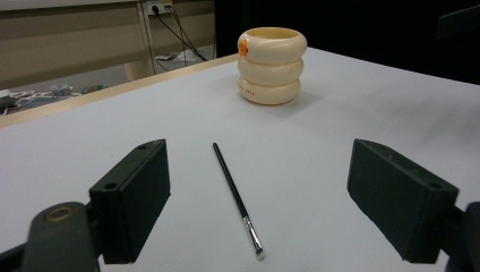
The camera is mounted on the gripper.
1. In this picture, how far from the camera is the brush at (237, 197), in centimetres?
Around 22.7cm
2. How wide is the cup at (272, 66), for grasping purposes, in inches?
Around 3.8in
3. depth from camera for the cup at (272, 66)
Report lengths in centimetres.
Around 34.5cm
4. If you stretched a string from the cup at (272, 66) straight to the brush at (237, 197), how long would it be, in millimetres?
Around 201mm
